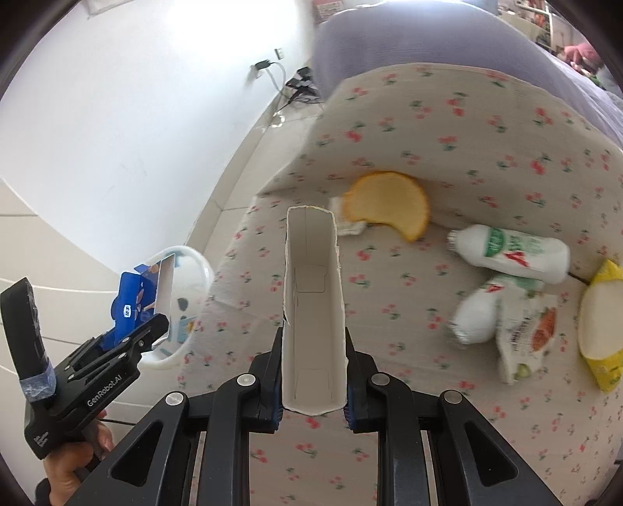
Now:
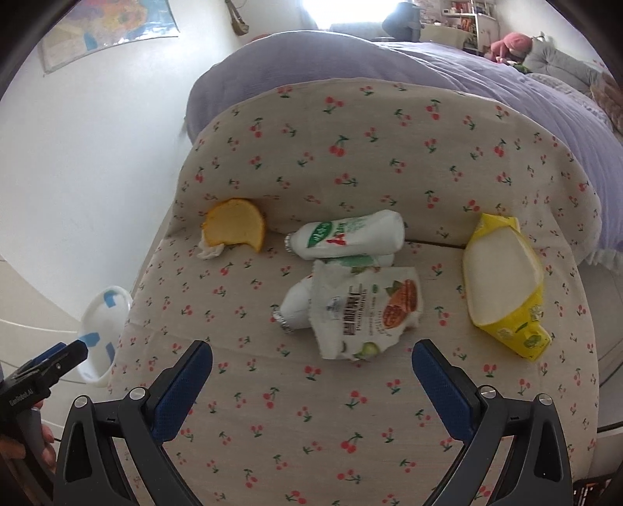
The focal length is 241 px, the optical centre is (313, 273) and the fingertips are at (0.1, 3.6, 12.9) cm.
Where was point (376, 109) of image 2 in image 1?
[573, 141]
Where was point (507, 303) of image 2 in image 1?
[610, 346]
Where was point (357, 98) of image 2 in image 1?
[561, 122]
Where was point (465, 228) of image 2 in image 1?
[591, 266]
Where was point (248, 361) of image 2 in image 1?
[401, 371]
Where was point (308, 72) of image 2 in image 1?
[514, 66]
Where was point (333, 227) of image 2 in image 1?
[505, 238]
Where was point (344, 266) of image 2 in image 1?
[519, 287]
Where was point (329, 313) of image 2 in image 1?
[508, 335]
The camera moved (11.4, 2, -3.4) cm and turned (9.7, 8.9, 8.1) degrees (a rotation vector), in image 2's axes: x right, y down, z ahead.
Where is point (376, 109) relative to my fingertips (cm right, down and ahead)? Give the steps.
Match in image 1: (573, 141)
Lens distortion: too large to triangulate
Depth by eye: about 14.9 cm
Right of the camera: about 4.9 cm
Down from the camera: about -12.7 cm
From the fingertips = (right, down, depth) - fingertips = (4.9, -12.7, 14.9) - (0.1, 3.6, 12.9) = (4.8, -16.3, 2.0) cm
Between the fingers? no
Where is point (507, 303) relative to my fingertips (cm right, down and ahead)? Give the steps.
Match in image 1: (610, 346)
Lens distortion: too large to triangulate
Depth by eye: about 13.3 cm
Right of the camera: about 14.3 cm
Down from the camera: about 2.2 cm
From the fingertips = (right, down, depth) - fingertips = (14.3, 2.2, 13.3) - (0.1, 3.6, 12.9) = (14.2, -1.4, 0.4) cm
Between the fingers? no
